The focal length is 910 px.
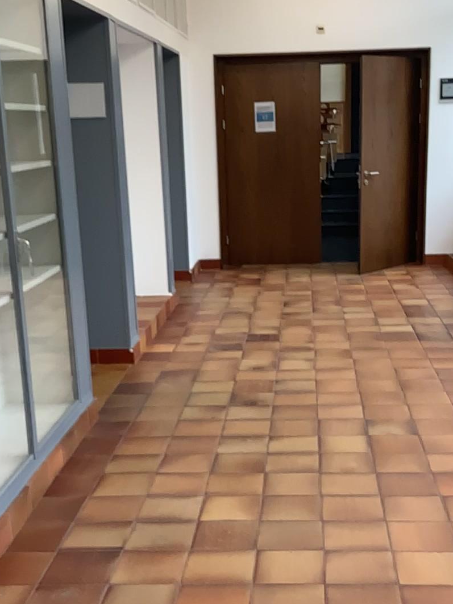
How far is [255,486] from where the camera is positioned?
3.84 meters

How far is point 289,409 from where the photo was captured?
480 cm

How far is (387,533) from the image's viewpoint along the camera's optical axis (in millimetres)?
3346

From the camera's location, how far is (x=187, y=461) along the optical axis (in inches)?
164

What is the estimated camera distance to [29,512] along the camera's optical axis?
3645 mm

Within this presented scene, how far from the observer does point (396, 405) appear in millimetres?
4775

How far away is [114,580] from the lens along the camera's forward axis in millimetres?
3086

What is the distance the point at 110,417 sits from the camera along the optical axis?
188 inches

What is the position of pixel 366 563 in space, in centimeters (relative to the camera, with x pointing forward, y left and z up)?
(312, -49, -91)

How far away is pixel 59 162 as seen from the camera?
4638mm
